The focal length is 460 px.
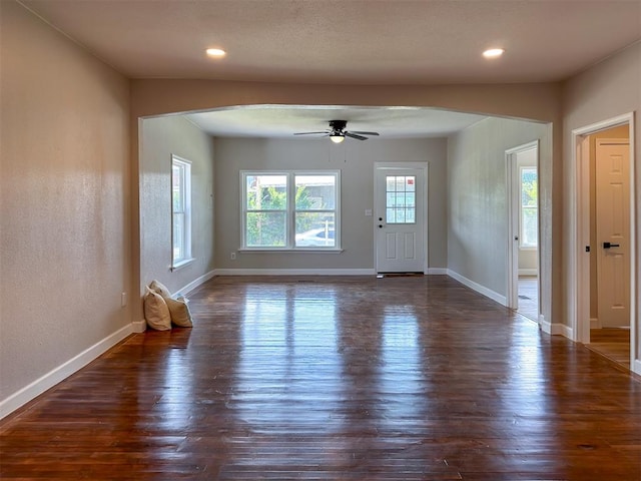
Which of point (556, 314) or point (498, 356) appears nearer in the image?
point (498, 356)

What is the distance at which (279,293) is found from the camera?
6859mm

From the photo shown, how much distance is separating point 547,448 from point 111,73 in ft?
14.1

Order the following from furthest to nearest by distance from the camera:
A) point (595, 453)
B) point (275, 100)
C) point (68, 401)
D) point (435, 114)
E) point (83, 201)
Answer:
point (435, 114), point (275, 100), point (83, 201), point (68, 401), point (595, 453)

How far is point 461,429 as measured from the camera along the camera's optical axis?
2553mm

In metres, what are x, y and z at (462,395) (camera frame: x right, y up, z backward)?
(0.93, -1.02, -3.04)

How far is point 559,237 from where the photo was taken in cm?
457

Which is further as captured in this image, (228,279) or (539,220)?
(228,279)

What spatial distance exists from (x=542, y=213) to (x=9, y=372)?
4.73 metres

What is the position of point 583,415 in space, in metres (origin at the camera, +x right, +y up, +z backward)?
(1.55, -1.03, -2.73)

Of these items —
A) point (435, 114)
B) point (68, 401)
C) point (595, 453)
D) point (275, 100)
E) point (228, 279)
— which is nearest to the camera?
point (595, 453)

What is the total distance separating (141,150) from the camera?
4629mm

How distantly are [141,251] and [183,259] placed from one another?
6.97 feet

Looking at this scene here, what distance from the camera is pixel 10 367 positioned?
2.74 metres

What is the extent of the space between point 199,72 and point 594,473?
4.08 m

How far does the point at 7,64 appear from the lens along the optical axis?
2.69 meters

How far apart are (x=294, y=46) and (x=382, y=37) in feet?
2.19

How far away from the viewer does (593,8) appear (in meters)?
2.88

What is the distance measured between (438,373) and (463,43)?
249 cm

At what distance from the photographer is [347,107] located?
4688mm

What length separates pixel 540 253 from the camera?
4.84 meters

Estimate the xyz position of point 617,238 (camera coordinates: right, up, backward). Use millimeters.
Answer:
(3055, 15, -4746)

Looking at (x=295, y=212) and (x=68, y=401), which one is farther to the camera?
(x=295, y=212)
